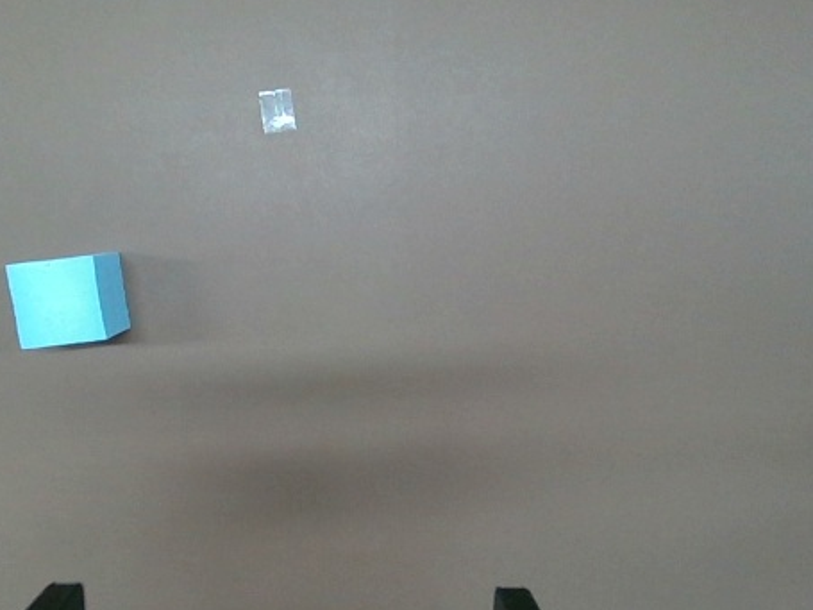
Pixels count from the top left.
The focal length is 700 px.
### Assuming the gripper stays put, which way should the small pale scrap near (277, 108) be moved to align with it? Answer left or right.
right

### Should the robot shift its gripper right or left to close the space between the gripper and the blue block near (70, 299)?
left

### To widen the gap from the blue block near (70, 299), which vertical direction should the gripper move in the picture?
down

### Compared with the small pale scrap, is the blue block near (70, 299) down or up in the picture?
down

